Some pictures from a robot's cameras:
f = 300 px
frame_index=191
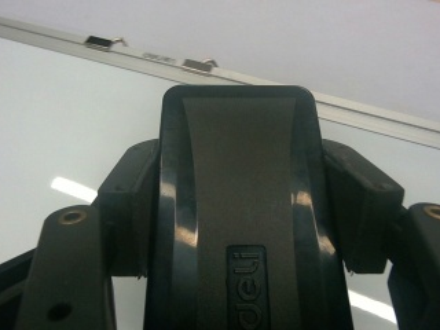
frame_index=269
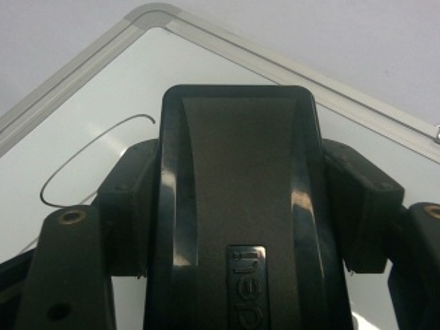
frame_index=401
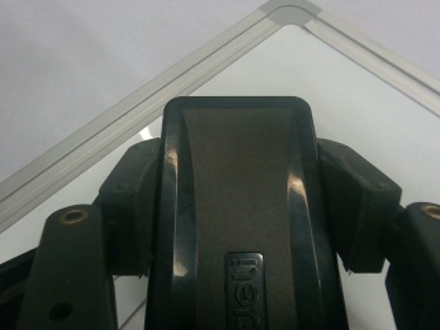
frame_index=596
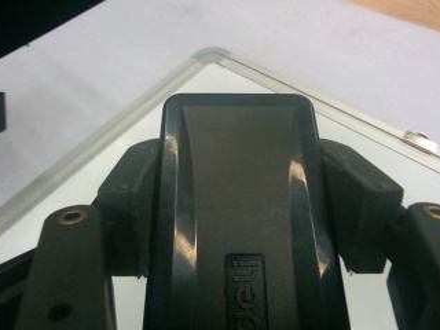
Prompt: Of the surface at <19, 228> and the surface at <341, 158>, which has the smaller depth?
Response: The surface at <341, 158>.

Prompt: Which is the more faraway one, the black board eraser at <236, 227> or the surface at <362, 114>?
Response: The surface at <362, 114>.

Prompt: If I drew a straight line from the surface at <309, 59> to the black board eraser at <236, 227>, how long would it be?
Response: 23.3 cm.

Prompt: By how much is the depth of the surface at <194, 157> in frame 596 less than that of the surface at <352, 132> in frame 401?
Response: 5.0 cm.

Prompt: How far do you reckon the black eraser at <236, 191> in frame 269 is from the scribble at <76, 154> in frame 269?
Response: 9.4 cm.

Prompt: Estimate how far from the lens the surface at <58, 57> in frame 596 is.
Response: 29.0 cm.

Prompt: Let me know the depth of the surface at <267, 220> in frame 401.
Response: 7.4 cm.

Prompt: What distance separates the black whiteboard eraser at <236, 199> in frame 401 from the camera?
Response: 7.7 cm.

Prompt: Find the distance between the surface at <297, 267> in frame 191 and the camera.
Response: 6.9 cm.

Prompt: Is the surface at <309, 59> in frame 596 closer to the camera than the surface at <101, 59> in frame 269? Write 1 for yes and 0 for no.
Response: 0

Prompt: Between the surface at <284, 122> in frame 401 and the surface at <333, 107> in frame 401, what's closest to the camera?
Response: The surface at <284, 122> in frame 401.

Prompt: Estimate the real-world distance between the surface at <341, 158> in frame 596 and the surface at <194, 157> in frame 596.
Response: 4.0 cm.

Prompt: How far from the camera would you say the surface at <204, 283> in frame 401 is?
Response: 6.8 cm.

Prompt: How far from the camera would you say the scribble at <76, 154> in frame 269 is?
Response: 13.8 cm.

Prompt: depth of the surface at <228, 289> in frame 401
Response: 6.7 cm.

